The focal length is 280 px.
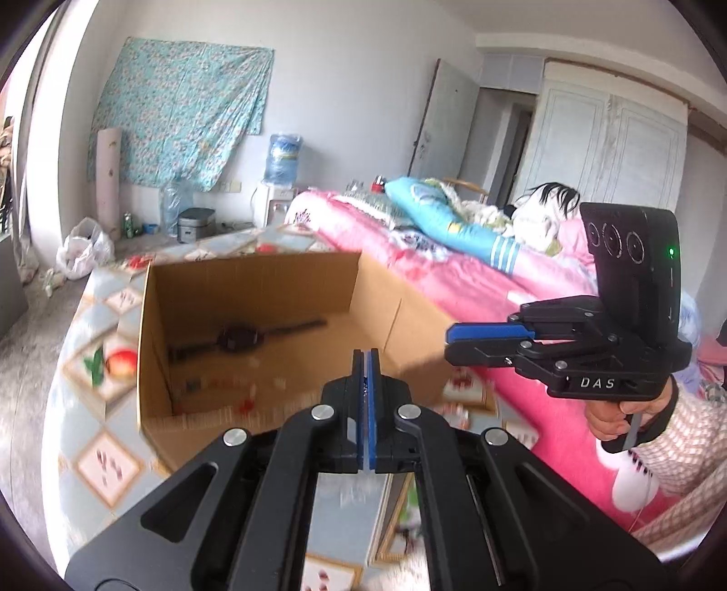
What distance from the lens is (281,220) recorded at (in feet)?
6.695

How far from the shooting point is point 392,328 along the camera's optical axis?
0.371 metres

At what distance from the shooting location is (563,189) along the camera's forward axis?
1261mm

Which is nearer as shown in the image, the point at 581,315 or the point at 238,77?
the point at 581,315

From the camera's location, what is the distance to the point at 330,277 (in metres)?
0.404

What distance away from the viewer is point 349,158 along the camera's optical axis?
2262 mm

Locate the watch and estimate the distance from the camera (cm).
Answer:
(238, 338), 32.3 cm

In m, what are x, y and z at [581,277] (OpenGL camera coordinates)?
(0.654, 0.037, -0.658)

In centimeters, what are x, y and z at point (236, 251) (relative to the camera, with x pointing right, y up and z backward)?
(-28.3, 8.4, -56.2)

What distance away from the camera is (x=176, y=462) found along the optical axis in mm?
128

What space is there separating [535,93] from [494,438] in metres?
3.341

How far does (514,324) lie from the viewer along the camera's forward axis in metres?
0.146

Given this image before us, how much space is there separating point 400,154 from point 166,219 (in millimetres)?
2144

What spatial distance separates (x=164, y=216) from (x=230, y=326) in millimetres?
1817

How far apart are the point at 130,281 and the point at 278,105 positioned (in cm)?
194.0

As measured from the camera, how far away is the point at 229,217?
198.2cm

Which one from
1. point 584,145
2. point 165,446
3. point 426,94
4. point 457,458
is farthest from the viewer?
point 426,94

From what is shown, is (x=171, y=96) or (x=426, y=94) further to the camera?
(x=426, y=94)
